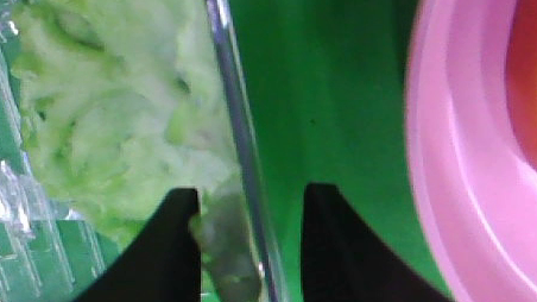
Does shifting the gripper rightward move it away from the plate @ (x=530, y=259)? No
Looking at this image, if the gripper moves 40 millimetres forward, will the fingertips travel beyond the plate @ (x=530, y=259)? Yes
